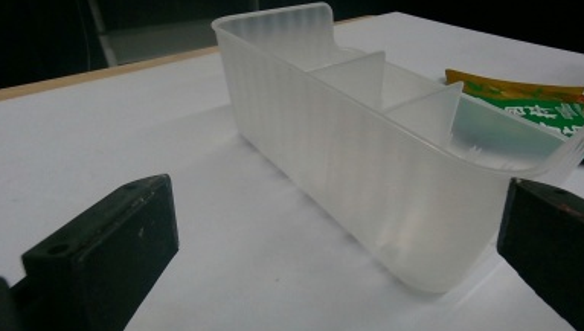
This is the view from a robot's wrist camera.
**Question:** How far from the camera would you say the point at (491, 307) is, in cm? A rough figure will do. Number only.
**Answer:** 17

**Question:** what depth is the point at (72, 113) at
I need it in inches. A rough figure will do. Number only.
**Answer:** 13

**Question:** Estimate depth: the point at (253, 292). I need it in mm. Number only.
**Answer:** 177

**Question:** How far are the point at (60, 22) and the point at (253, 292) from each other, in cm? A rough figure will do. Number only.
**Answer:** 176

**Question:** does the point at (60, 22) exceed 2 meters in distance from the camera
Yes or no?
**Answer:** no

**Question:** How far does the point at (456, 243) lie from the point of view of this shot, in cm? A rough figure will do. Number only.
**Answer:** 14

